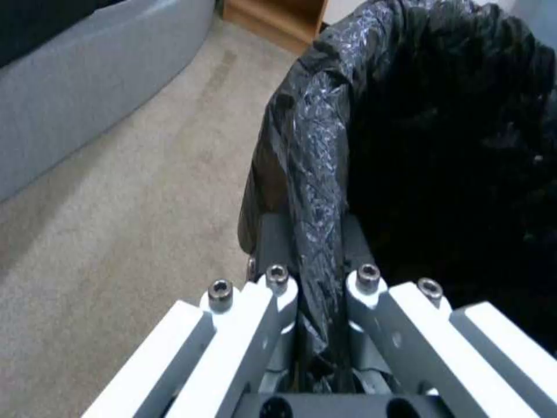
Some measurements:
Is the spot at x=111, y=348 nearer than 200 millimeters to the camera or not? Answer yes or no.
no
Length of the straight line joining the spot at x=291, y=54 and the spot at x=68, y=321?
1067 millimeters
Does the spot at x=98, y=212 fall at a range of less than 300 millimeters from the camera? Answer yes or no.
no
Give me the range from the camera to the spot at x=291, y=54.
1208 millimeters
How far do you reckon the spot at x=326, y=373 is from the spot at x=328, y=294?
16 millimeters
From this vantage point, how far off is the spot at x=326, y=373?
79 millimeters
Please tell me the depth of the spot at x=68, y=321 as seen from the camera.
420 millimeters
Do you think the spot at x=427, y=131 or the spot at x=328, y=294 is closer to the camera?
the spot at x=328, y=294
